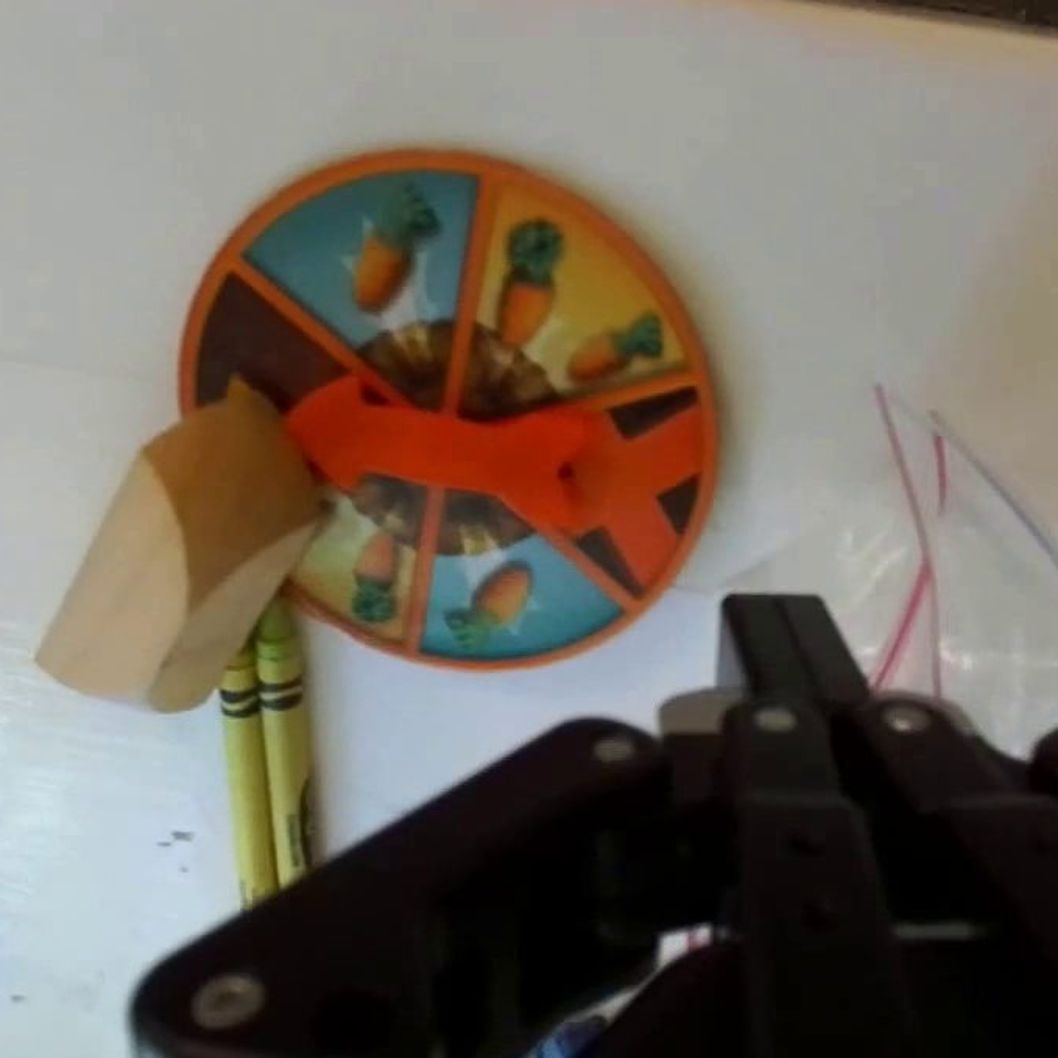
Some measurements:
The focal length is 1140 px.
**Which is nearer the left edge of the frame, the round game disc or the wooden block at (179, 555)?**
the wooden block

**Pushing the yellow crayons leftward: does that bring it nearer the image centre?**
no

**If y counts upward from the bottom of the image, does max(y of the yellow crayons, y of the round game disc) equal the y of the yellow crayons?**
no

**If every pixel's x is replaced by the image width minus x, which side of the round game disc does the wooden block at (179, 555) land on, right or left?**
right

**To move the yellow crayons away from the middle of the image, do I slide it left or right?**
left

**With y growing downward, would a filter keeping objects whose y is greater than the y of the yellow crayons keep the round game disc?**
no

